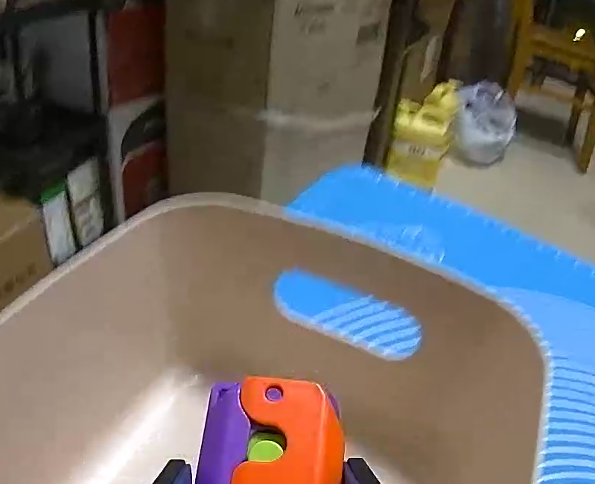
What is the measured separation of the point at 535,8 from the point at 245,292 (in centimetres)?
296.7

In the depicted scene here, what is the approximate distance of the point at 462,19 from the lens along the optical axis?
65.00 inches

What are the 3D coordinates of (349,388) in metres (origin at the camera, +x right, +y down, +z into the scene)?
(0.029, 0.079, 0.295)

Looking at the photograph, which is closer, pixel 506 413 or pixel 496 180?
pixel 506 413

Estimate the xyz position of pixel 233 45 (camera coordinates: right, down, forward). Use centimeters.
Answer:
(-10.0, -32.6, 87.6)

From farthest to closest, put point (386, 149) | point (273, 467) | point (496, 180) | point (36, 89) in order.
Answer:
point (496, 180)
point (386, 149)
point (36, 89)
point (273, 467)

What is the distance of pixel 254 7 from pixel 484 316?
28.39 inches

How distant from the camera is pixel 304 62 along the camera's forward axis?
3.029ft

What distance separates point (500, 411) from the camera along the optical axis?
0.223m

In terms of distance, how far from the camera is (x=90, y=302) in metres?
0.244

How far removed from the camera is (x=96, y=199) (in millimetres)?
1062

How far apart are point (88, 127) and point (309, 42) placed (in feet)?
1.385

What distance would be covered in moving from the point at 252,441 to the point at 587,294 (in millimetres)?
426

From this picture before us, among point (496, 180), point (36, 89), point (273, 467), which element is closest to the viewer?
point (273, 467)

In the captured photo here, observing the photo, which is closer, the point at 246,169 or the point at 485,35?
the point at 246,169

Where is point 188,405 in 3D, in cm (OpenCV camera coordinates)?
(-6.4, 9.5, 31.2)

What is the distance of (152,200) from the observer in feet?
3.817

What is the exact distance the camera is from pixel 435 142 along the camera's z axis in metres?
1.425

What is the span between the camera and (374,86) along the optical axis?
1.164 metres

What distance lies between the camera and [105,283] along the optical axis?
250mm

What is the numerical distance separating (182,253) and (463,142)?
151.0 cm

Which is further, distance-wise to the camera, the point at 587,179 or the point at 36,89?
the point at 587,179

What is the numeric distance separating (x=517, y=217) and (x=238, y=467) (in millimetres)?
1504
